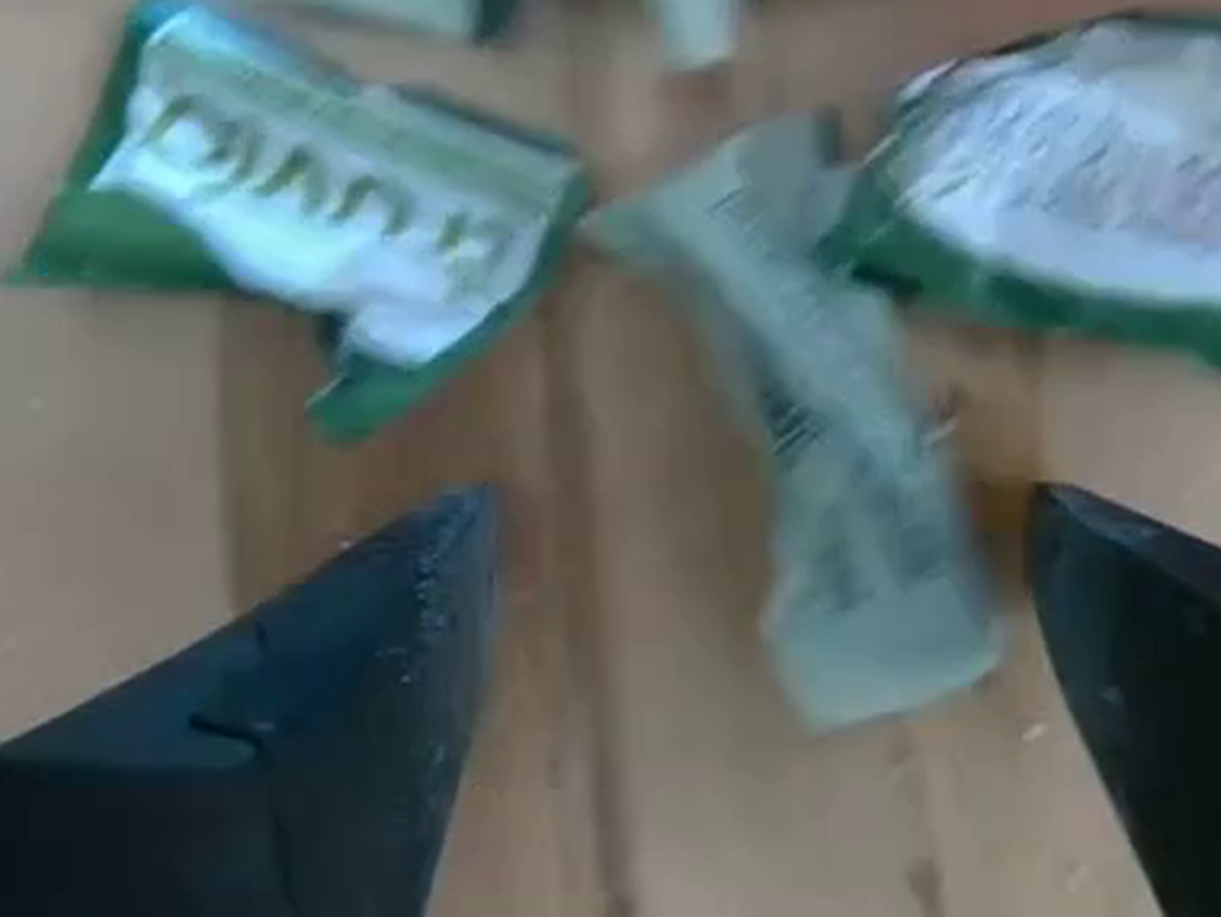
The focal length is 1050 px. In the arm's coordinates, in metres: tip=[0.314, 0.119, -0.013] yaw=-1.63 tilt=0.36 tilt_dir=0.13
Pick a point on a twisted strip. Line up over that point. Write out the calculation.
Twisted strip: pixel (831, 450)
Where the gripper would land: (778, 521)
Error right in the picture: about 0.006 m
Error up in the picture: about 0.008 m
Picture right, in the arm's axes = (cos(yaw), sin(yaw)) = (cos(-1.63), sin(-1.63)) = (-0.059, -0.998)
Picture up, in the arm's axes = (-sin(yaw), cos(yaw)) = (0.998, -0.059)
Move = error right * picture right + error up * picture up = 0.006 * (-0.059, -0.998) + 0.008 * (0.998, -0.059) = (0.008, -0.006) m
Goal = tip + move = (0.314, 0.119) + (0.008, -0.006) = (0.322, 0.113) m
Distance to move = sqrt(0.008^2 + (-0.006)^2) = 0.010 m
Already lined up (within 0.02 m)? 0.010 < 0.02, so yes
